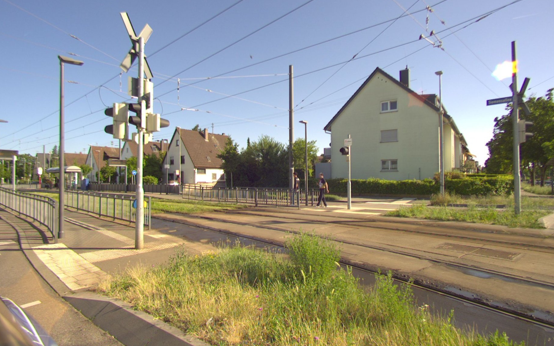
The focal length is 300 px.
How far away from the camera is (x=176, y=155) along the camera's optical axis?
50.2 m

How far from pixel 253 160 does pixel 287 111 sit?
31.4 feet

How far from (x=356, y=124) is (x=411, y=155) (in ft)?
19.9

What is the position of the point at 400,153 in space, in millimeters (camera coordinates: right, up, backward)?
(11447, 1755, -28295)

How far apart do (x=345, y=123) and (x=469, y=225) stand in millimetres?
23165

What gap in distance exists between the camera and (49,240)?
7.27 m

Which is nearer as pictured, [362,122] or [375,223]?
[375,223]

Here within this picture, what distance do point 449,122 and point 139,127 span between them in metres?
26.8

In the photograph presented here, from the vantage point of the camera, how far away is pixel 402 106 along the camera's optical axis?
28.3 m

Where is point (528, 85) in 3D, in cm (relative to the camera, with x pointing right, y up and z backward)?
(823, 278, -1013)

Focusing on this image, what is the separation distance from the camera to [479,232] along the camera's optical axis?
7.98 meters

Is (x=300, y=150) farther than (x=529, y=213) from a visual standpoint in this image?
Yes

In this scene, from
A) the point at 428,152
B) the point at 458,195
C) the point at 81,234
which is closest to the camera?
the point at 81,234

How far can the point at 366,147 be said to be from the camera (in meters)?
30.1

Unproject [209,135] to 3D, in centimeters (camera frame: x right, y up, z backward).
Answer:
(-1249, 670, -5548)

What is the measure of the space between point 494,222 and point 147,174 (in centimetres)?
4788

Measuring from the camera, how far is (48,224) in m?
8.24

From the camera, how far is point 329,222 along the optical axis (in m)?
10.4

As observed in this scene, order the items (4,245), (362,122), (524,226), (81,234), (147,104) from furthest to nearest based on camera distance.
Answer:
(362,122), (524,226), (81,234), (4,245), (147,104)

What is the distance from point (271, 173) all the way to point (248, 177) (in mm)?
4965

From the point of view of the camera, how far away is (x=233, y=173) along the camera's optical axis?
112ft

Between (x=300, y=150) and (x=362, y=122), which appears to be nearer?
(x=300, y=150)

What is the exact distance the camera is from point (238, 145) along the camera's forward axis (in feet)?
99.1
